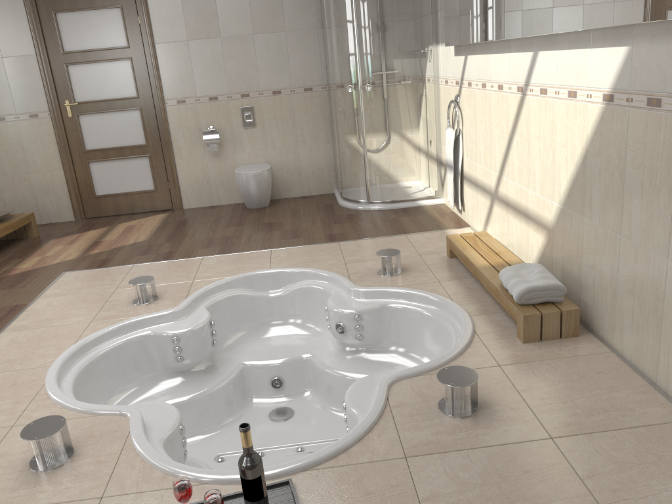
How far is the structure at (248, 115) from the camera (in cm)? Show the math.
Opposite edges: (246, 106), (249, 127)
True size ~ 20.8 cm
Apparent size = sqrt((249 - 246)**2 + (127 - 106)**2) = 21 px
Focal length ~ 580 px
Depth = focal length * true size / apparent size = 580 * 20.8 / 21 = 574.5 cm
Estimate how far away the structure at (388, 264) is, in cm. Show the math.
Opposite edges: (388, 248), (388, 276)
True size ~ 17.2 cm
Apparent size = 276 - 248 = 28 px
Depth = focal length * true size / apparent size = 580 * 17.2 / 28 = 356.3 cm
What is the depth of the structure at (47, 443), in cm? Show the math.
Opposite edges: (40, 418), (55, 467)
True size ~ 18.7 cm
Apparent size = sqrt((55 - 40)**2 + (467 - 418)**2) = 51 px
Depth = focal length * true size / apparent size = 580 * 18.7 / 51 = 212.7 cm
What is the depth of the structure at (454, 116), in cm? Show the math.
Opposite edges: (455, 94), (455, 137)
True size ~ 32.4 cm
Apparent size = 137 - 94 = 43 px
Depth = focal length * true size / apparent size = 580 * 32.4 / 43 = 437.0 cm
